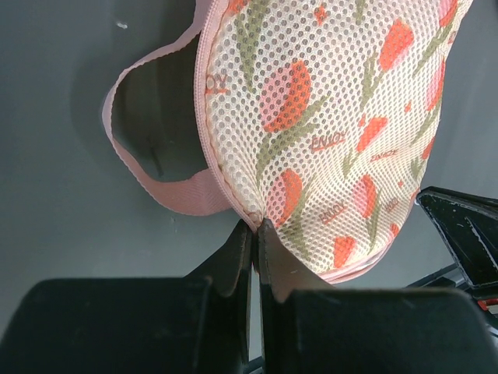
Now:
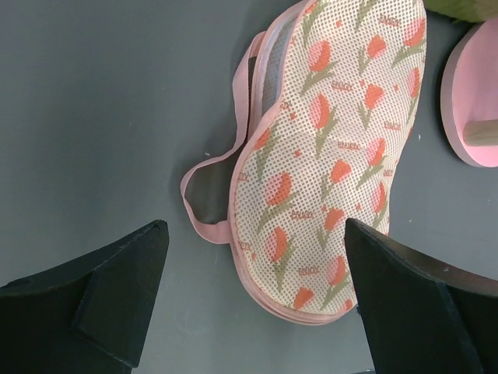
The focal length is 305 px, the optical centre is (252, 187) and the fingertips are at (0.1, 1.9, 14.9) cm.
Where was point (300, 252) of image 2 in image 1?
[317, 194]
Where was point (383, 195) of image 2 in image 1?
[442, 79]
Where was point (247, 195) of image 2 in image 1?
[232, 123]
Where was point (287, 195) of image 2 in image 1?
[304, 110]
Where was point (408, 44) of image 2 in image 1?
out of view
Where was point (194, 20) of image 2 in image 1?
out of view
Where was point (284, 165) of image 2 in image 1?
[295, 46]
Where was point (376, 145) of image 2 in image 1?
out of view
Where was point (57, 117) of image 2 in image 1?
out of view
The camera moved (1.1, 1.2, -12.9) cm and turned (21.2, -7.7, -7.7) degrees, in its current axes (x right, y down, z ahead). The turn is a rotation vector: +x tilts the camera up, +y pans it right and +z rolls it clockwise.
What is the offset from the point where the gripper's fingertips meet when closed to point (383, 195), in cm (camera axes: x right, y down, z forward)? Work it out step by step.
Same point in image 1: (442, 79)
Lens distortion: small
Without the rotation = (442, 79) rotated by (-21.2, 7.7, 7.7) degrees = (500, 221)
Disparity in x = 500 - 383 = 117 px
Pixels from centre = 500 - 252 = 248 px
Depth = (focal length * move right - pixels from centre * move ahead) / disparity = (305 * 1.1 - 248 * (-12.9)) / 117 = (335.5 - (-3199.2)) / 117 = 3534.7 / 117 = 30.2 cm
Right of the camera = (x - centre x) * depth / focal length = (383 - 252) * 30.2 / 305 = 13.0 cm
Down from the camera = (y - centre y) * depth / focal length = (195 - 187) * 30.2 / 305 = 0.8 cm
Offset = (right, down, depth) - fingertips = (13.0, 0.8, 30.2) - (0.1, 1.9, 14.9) = (12.9, -1.1, 15.3) cm
Is that point where the fingertips would close? no
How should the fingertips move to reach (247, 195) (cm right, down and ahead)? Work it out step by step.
Same point in image 1: (232, 123)
Lens distortion: small
Without the rotation = (232, 123) rotated by (-21.2, 7.7, 7.7) degrees = (274, 238)
Disparity in y = 238 - 195 = 43 px
Pixels from centre = 238 - 187 = 51 px
Depth = (focal length * move down - pixels from centre * move ahead) / disparity = (305 * 1.2 - 51 * (-12.9)) / 43 = (366 - (-657.9)) / 43 = 1023.9 / 43 = 23.8 cm
Right of the camera = (x - centre x) * depth / focal length = (247 - 252) * 23.8 / 305 = -0.4 cm
Down from the camera = (y - centre y) * depth / focal length = (195 - 187) * 23.8 / 305 = 0.6 cm
Offset = (right, down, depth) - fingertips = (-0.4, 0.6, 23.8) - (0.1, 1.9, 14.9) = (-0.5, -1.3, 8.9) cm
Is that point where the fingertips would close? no
